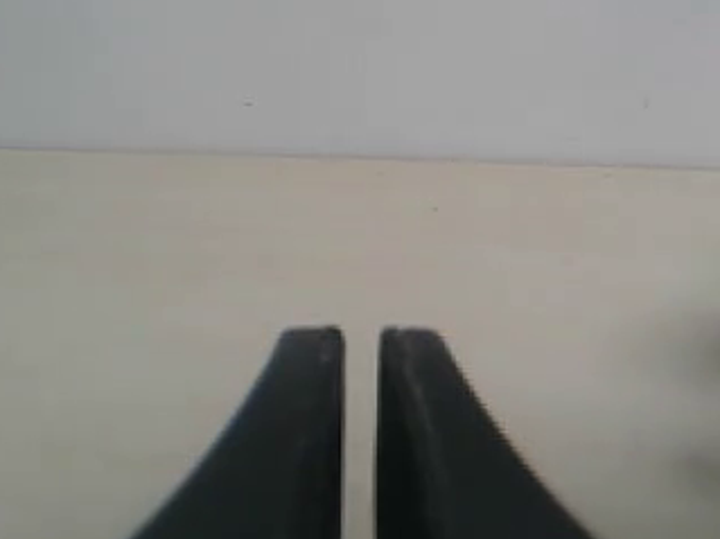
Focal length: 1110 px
Q: Which lies at the greater depth: the spot at x=337, y=445 or the spot at x=217, y=95?
A: Farther: the spot at x=217, y=95
Q: Range to the spot at x=493, y=14? Answer in centimeters.
A: Estimated at 64.4 centimetres.
Q: What is the distance between the camera and the spot at x=337, y=80? Answer in centimeters.
A: Around 67.1 centimetres.
Q: Tell me the distance from the viewpoint to the spot at x=599, y=120. Answer in centimeters.
A: Somewhere near 69.0 centimetres.
Q: Where along the depth axis is the spot at x=441, y=264, counting from the camera? Answer in centimeters.
A: The camera is 60.0 centimetres from the spot at x=441, y=264.
